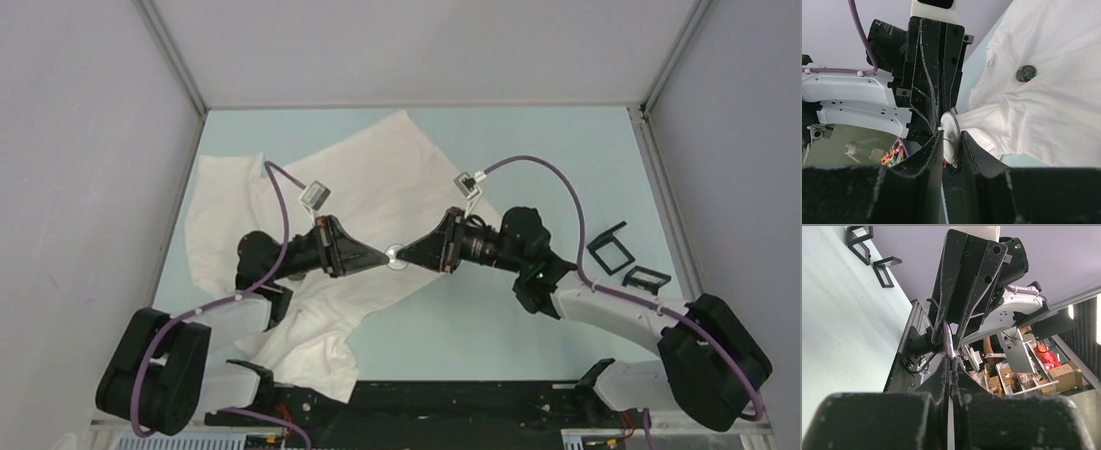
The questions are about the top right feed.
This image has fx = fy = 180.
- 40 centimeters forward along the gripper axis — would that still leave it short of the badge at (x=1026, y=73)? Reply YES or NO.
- NO
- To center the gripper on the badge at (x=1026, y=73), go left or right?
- Pretty sure it's right.
